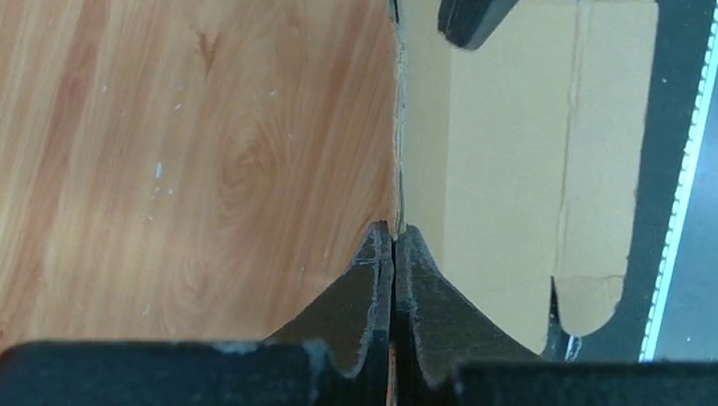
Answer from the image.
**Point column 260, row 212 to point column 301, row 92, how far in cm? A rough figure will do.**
8

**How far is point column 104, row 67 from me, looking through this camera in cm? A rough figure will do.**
32

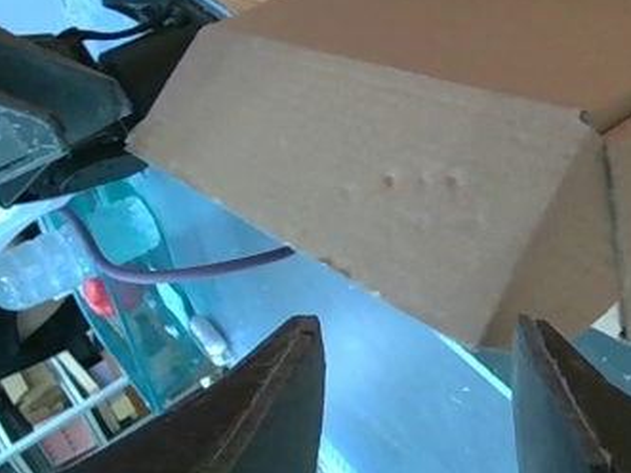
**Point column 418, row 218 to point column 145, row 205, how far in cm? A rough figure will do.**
81

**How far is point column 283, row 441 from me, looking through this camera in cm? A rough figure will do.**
10

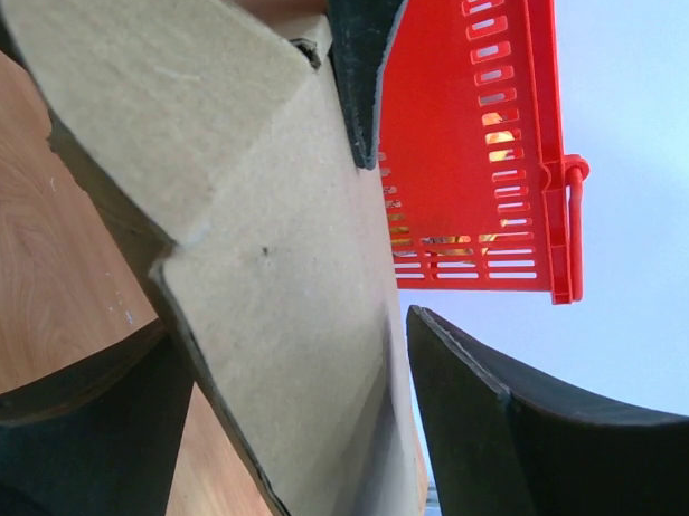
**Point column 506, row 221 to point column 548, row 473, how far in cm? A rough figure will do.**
36

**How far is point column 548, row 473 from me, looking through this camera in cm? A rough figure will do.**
6

